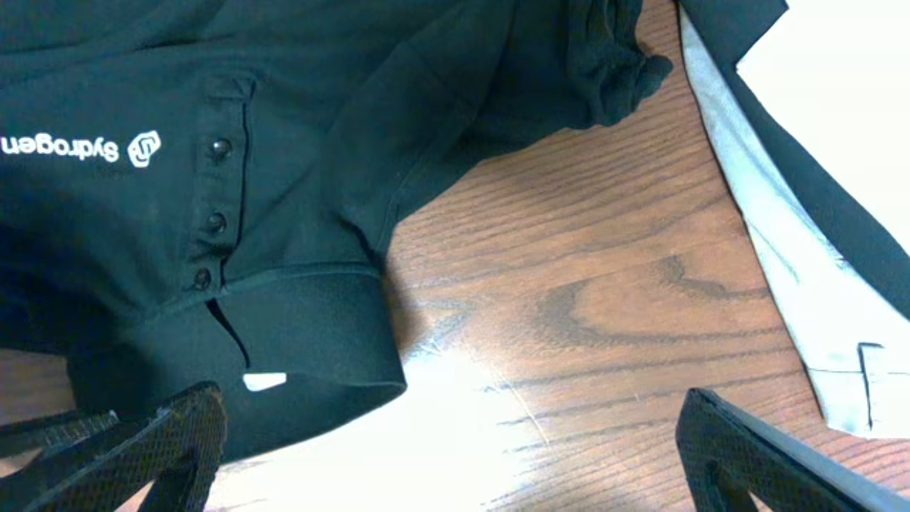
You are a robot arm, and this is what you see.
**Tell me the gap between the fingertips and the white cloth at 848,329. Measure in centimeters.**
27.4 cm from the fingertips.

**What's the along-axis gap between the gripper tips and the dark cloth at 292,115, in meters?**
0.224 m ahead.

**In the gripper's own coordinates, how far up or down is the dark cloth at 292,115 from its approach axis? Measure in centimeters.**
It's 3.0 cm up.

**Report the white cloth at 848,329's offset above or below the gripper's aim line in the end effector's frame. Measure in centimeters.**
You'd move 7.3 cm down.

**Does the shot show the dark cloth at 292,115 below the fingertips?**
No.

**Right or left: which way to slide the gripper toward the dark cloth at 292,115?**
It's left for the dark cloth at 292,115.

